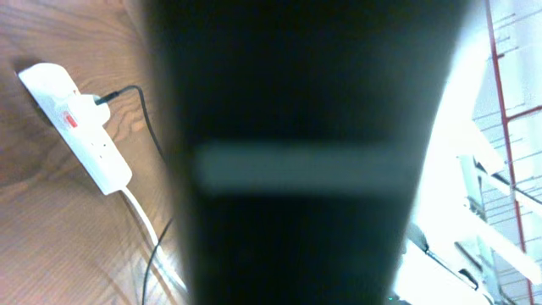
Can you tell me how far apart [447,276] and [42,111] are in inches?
22.33

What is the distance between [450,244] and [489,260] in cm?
39.0

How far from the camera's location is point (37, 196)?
1.092 ft

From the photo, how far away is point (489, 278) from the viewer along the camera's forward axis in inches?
124.74

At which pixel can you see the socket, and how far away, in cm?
(78, 127), 38.1 cm

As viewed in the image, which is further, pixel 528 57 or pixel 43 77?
pixel 528 57

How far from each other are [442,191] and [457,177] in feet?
0.779

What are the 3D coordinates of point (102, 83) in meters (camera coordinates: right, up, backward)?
(-0.331, 0.133, -0.527)

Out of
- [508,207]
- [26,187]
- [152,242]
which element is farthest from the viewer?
[508,207]

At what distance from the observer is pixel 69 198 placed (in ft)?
1.224

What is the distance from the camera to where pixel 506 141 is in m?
2.656

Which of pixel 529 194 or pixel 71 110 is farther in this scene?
pixel 529 194

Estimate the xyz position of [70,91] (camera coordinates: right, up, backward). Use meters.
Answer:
(-0.300, 0.090, -0.403)

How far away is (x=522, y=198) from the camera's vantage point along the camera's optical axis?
2624 millimetres

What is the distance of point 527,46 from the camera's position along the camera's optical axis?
2461mm

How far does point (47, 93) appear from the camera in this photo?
1.221 ft

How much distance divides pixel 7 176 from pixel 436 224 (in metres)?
3.940

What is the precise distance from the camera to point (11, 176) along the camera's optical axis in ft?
1.025
